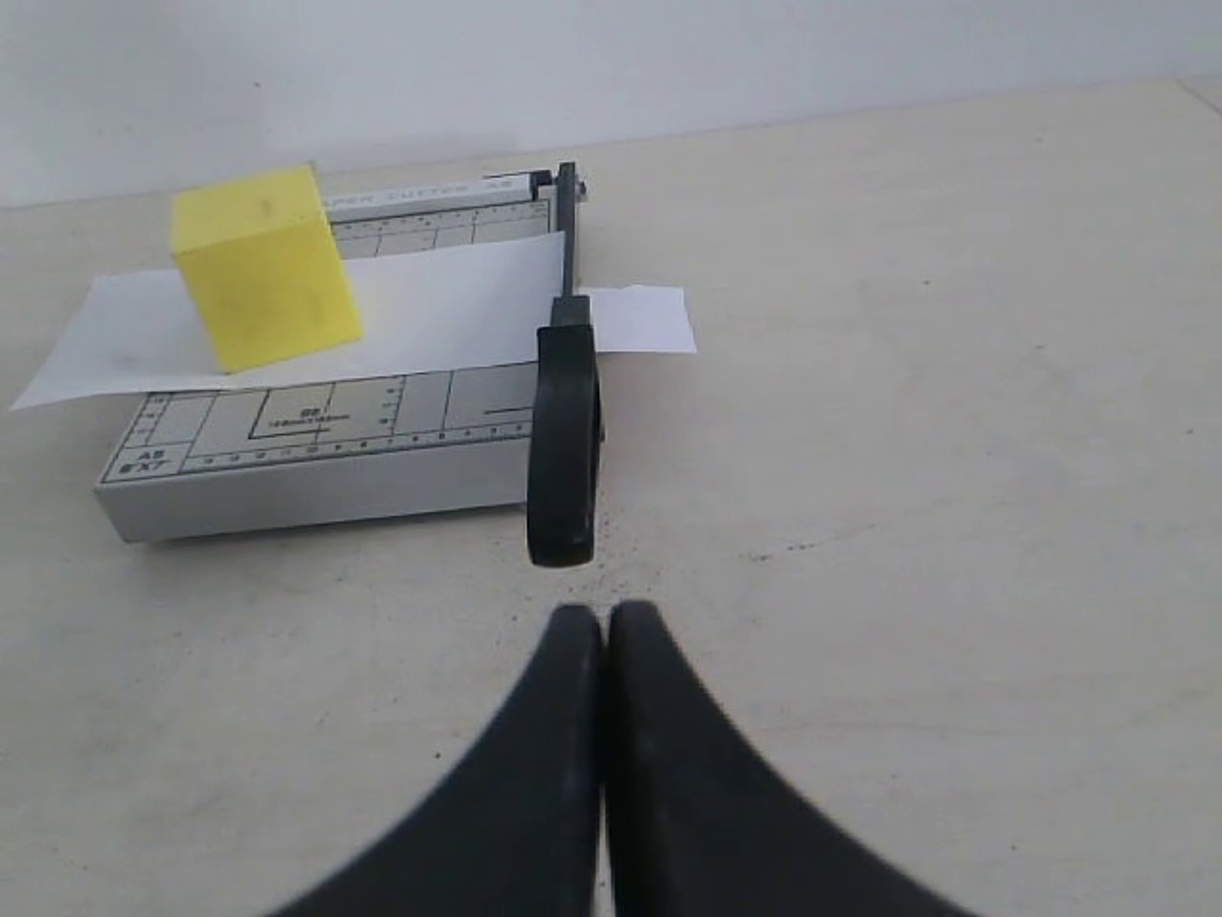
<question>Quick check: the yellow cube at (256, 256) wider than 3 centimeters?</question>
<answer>yes</answer>
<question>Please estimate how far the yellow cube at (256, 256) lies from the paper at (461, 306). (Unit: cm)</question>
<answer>I get 9.1 centimeters.</answer>
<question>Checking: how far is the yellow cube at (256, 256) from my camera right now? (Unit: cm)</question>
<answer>That's 38.6 centimeters.</answer>
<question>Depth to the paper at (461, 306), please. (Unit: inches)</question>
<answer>17.1 inches, roughly.</answer>
